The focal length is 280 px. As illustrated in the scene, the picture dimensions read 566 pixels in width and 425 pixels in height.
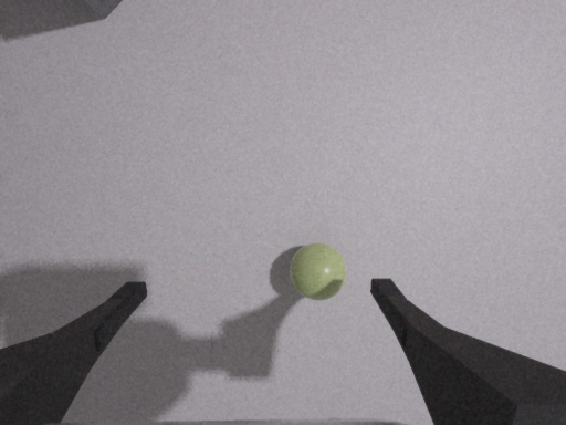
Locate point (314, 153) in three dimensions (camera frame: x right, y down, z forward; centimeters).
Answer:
(1.9, -3.5, 16.5)

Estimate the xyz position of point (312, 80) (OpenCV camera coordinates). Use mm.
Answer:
(17, -77, 163)

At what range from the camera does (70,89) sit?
0.171 metres

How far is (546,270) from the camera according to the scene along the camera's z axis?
0.161 m

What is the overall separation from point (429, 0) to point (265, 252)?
17.1 cm

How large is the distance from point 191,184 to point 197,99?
51 mm

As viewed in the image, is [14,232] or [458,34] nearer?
[458,34]

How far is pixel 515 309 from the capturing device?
16.4 cm

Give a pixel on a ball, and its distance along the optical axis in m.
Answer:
[317,271], 0.138 m

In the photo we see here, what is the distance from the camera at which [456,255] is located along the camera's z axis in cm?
16.4

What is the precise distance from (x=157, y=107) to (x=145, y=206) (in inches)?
2.37

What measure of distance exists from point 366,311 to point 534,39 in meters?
0.180

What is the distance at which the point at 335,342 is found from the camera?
171mm

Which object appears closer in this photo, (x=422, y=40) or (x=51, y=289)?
(x=422, y=40)

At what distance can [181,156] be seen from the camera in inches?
6.67

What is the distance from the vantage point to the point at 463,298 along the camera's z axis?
165 mm

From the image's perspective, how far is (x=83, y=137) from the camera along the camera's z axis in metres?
0.172
